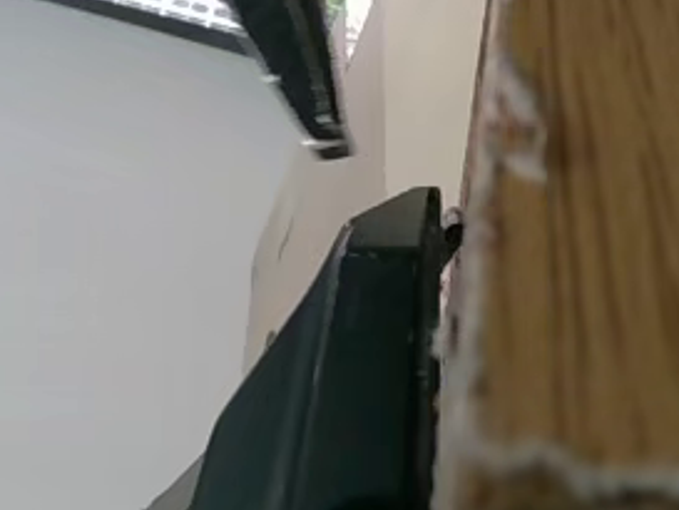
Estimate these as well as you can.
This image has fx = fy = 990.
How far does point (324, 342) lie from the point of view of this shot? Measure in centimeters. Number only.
7.3
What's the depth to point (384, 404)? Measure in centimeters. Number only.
6.8
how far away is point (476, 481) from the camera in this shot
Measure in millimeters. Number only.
49
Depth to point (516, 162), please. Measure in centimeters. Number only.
5.5
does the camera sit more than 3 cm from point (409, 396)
Yes
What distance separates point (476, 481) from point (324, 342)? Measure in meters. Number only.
0.025
